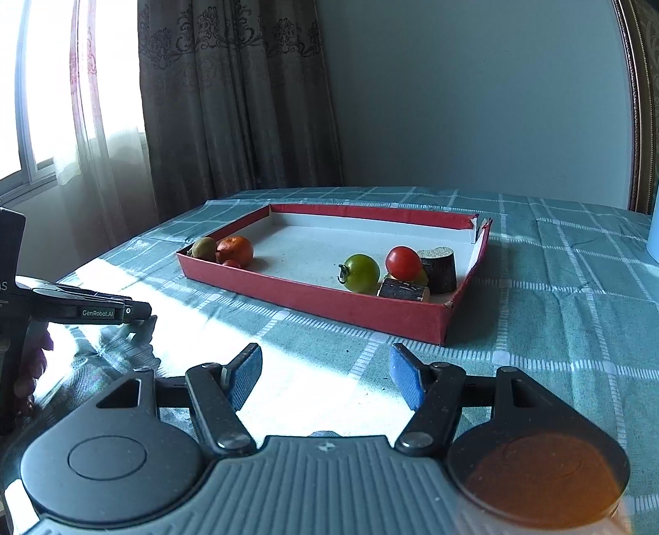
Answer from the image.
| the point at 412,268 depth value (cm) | 22.7 |
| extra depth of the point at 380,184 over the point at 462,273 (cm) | 103.9 |
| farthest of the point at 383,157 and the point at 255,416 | point at 383,157 |
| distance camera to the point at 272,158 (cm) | 110.6 |
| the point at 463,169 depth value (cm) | 104.5 |
